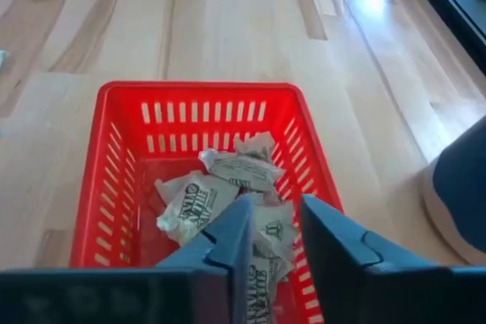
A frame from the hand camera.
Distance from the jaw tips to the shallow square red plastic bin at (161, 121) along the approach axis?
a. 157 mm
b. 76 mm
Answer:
b. 76 mm
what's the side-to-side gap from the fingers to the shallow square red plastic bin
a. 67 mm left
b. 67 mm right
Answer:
a. 67 mm left
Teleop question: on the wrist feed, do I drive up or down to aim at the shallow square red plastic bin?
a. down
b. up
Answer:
b. up
